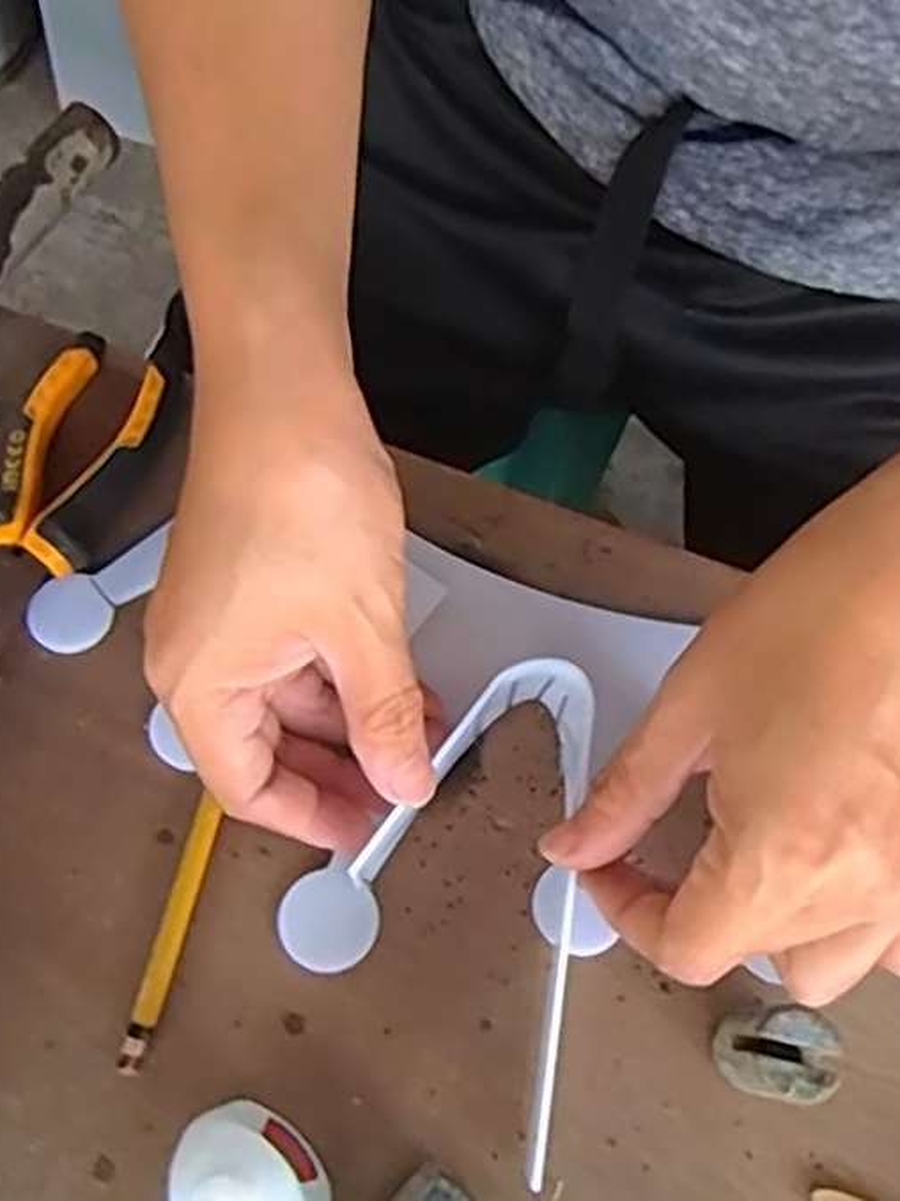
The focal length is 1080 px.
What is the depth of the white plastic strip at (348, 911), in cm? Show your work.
Edge pixels: (589, 681), (528, 1191)
True size ≈ 16.2 cm
Size in pixels = √((589 - 528)² + (1191 - 681)²) = 514 px
Distance from the camera = focal length × true size / size in pixels = 1080 × 16.2 / 514 = 34.0 cm
